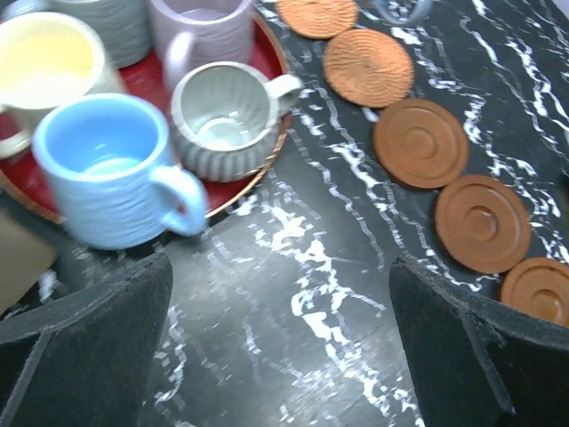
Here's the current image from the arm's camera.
Q: Give the depth of the point at <261, 108> relative to the camera. A rough figure will do.
A: 0.35m
Q: quick q: the point at <0, 375> under 0.1m from the cam? (yes/no)
A: yes
Q: Looking at this photo, what's the depth of the point at <307, 305>? A rough figure will do.
A: 0.37m
Q: Work out how far the point at <374, 76> is from the camera's viewpoint. A rough figure will do.
A: 0.45m
